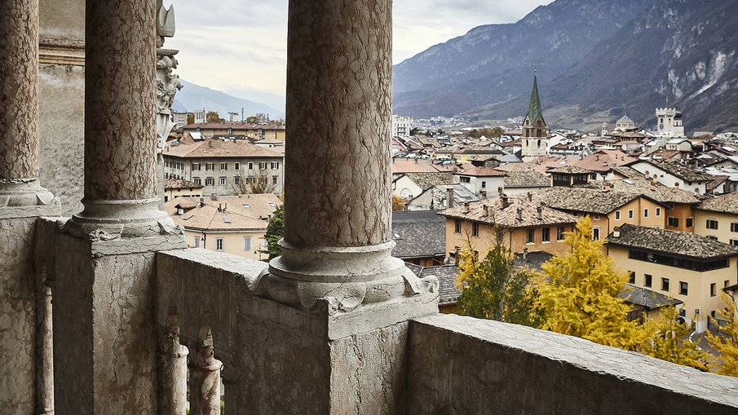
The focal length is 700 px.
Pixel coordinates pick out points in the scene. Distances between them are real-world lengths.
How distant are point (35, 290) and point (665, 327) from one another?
25.7 m

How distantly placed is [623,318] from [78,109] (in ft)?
80.6

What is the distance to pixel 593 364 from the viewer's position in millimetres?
2787

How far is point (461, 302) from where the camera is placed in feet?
91.6

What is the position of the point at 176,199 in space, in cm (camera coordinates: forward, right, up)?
(5595, -1559, 66)

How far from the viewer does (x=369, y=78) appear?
3.24 metres

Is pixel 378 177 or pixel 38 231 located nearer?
pixel 378 177

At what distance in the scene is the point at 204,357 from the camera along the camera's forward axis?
4620 mm

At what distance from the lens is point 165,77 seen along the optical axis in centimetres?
890

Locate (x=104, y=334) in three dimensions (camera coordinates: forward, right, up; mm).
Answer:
(4817, -1848, -890)

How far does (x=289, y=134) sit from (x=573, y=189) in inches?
2117

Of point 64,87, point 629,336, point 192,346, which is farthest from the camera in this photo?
point 629,336

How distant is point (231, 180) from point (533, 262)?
4181 cm

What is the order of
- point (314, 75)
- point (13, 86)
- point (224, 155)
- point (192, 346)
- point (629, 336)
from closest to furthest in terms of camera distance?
point (314, 75) → point (192, 346) → point (13, 86) → point (629, 336) → point (224, 155)

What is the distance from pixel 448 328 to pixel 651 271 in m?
42.9

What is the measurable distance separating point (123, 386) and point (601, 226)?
47.7m

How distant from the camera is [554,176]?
79.3m

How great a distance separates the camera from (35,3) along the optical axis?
20.6 ft

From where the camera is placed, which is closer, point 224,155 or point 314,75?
point 314,75

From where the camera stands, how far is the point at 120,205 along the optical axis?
487 cm

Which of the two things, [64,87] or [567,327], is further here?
[567,327]

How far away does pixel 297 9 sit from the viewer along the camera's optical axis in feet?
10.7

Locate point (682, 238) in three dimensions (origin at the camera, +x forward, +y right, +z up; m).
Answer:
(41.94, 18.20, -1.79)
